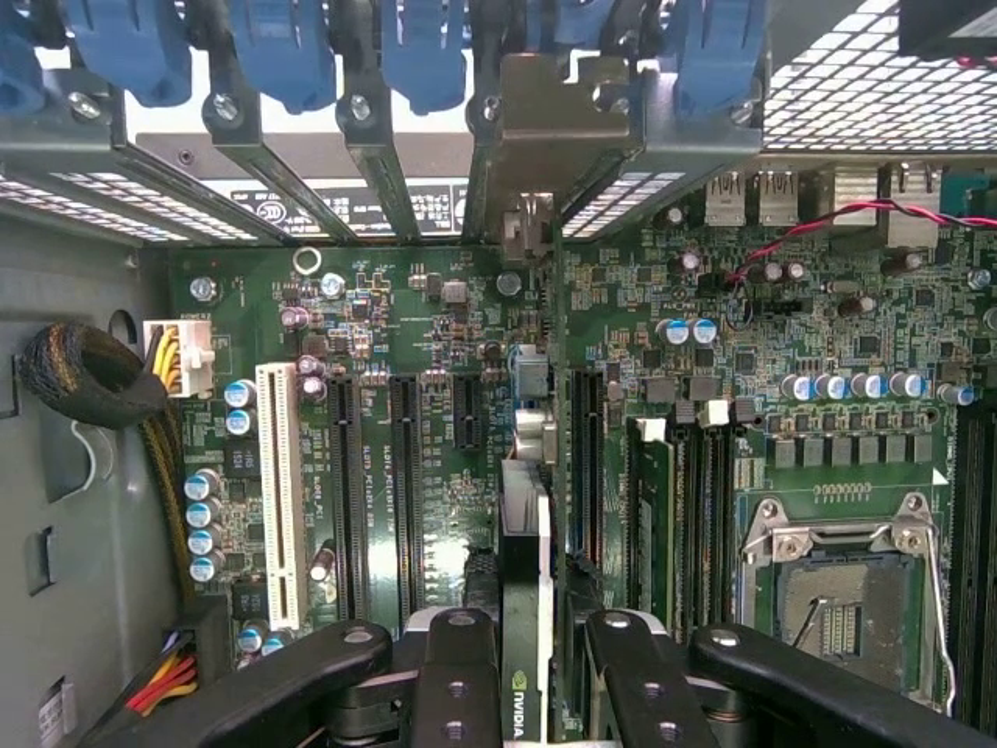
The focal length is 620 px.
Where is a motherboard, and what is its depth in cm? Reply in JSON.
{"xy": [742, 444], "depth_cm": 21.7}
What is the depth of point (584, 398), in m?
0.21
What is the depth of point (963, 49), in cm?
8.2
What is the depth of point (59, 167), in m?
0.10
